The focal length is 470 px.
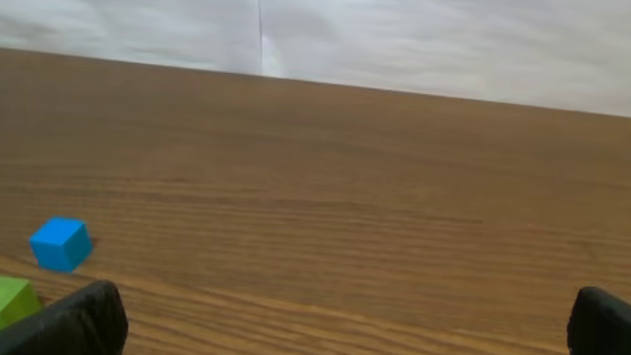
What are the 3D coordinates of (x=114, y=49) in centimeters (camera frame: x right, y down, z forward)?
(-29.5, -19.0, 70.0)

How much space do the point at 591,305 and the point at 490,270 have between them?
28.0 centimetres

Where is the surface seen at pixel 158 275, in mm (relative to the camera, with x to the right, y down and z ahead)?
(-112, 70, 344)

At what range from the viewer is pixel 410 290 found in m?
0.334

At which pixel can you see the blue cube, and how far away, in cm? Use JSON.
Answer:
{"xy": [60, 244], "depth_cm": 33.3}

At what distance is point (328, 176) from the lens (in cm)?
45.5

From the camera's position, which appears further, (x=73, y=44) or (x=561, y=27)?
(x=73, y=44)

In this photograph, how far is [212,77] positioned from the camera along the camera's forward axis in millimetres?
654

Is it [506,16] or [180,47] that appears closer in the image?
[506,16]

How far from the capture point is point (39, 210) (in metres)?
0.406

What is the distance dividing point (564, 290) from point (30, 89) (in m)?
0.648

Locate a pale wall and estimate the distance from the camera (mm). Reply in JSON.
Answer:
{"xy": [462, 3], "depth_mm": 543}

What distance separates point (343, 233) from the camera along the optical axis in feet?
1.268

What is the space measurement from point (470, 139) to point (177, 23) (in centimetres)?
42.5

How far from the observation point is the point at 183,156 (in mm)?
484

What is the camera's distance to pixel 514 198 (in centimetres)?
42.7

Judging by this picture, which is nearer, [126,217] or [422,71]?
[126,217]

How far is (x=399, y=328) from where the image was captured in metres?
0.306

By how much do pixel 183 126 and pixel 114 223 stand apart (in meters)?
0.173
